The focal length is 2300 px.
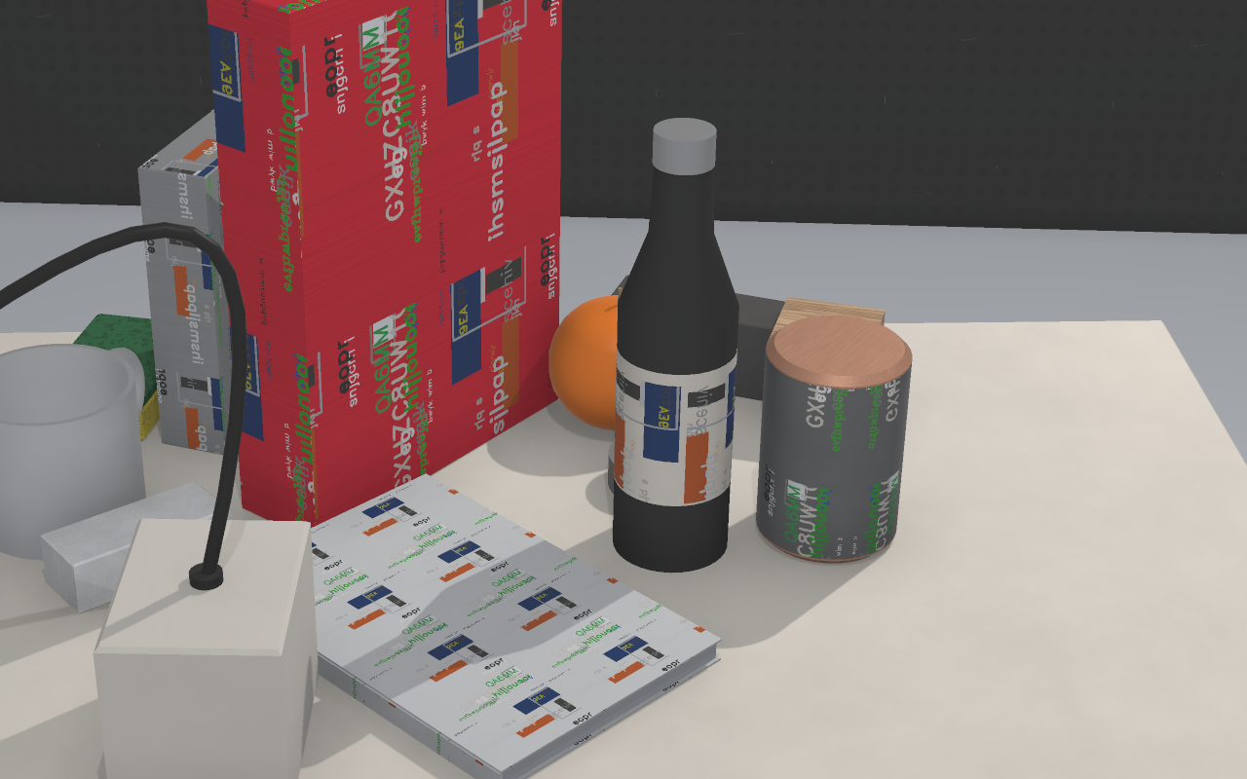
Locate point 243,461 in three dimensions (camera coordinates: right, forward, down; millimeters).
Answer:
(-199, 1201, 37)

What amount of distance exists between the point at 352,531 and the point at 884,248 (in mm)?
2585

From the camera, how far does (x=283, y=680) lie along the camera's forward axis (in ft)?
3.156

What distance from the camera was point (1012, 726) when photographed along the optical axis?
1.065 meters

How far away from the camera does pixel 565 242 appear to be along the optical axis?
3.679 meters

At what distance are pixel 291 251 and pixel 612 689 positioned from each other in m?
0.263

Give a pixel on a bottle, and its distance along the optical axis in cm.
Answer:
[676,368], 111.5 cm

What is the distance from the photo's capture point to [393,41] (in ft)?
3.654

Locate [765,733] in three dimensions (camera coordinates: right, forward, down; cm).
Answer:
(6.5, 105.7, 15.8)

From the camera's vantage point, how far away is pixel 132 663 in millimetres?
957

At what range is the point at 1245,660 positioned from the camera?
3.660ft

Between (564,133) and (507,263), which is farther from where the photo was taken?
(564,133)

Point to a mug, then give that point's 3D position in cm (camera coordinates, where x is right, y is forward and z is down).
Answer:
(71, 452), at (-27.5, 114.5, 3.1)

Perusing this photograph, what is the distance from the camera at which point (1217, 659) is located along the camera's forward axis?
111.6 cm

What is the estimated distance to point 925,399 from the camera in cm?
133.8

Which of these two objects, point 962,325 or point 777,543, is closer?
point 777,543

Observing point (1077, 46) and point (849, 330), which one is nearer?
point (849, 330)

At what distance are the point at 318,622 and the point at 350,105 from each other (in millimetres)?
249

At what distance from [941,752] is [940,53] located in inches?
105.81
